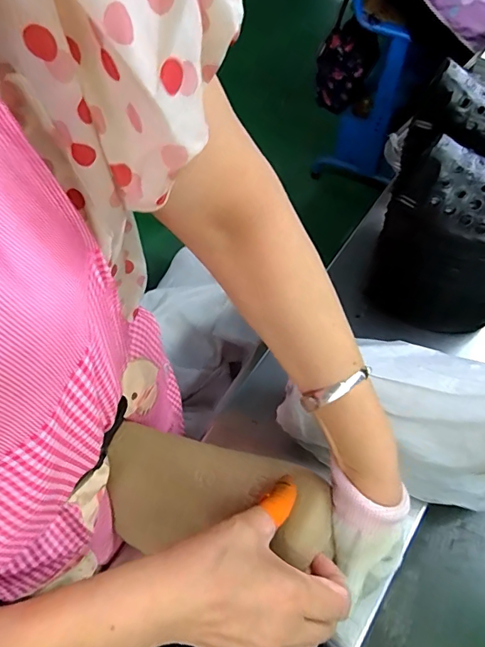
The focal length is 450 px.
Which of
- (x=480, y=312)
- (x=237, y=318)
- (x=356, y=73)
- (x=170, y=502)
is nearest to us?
(x=170, y=502)

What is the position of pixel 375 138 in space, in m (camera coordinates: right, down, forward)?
(0.421, -0.588, 1.435)

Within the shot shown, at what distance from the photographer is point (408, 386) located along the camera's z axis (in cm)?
38.9

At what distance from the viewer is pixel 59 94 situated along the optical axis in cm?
15.6

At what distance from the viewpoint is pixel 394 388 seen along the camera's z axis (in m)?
0.391

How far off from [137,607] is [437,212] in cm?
40.4

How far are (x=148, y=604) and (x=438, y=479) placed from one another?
286 millimetres

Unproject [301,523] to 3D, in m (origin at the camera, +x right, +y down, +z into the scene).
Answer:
(0.042, 0.143, 0.325)

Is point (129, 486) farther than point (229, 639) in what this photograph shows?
Yes

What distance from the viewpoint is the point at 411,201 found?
1.467 feet

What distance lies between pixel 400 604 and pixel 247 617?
0.268m

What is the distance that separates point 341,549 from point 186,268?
823 mm

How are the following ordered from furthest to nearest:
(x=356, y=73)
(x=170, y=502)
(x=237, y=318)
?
(x=356, y=73), (x=237, y=318), (x=170, y=502)

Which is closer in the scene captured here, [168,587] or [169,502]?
[168,587]

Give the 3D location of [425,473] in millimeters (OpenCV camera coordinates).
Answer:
(167, 137, 415)

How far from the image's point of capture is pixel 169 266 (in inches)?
42.75

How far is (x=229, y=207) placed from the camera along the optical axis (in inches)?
10.23

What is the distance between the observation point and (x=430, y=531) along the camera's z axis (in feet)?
1.577

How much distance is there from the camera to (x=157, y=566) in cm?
26.3

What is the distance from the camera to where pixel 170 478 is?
1.260 feet

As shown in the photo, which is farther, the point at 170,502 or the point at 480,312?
the point at 480,312

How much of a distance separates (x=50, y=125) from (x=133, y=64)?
4.8 cm

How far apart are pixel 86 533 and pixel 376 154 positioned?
57.27 inches
